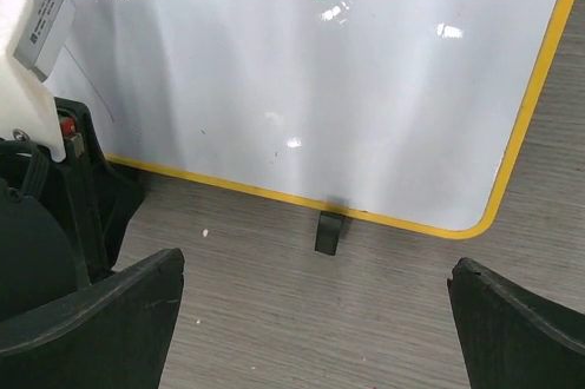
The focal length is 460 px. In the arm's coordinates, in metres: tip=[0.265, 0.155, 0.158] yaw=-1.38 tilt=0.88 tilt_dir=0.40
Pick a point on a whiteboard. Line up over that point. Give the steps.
Whiteboard: pixel (319, 67)
Spot straight below the gripper: (374, 234)
Error right in the picture: about -0.017 m
Error up in the picture: about 0.085 m
Picture right, in the arm's axes = (cos(yaw), sin(yaw)) = (cos(-1.38), sin(-1.38)) = (0.190, -0.982)
Picture up, in the arm's axes = (-sin(yaw), cos(yaw)) = (0.982, 0.190)
Move = error right * picture right + error up * picture up = -0.017 * (0.190, -0.982) + 0.085 * (0.982, 0.190) = (0.080, 0.033) m
New position = tip + move = (0.265, 0.155) + (0.080, 0.033) = (0.345, 0.188) m
Distance to move = sqrt(0.080^2 + 0.033^2) = 0.087 m
Lined up before the move (within 0.02 m)? 0.087 >= 0.02, so no
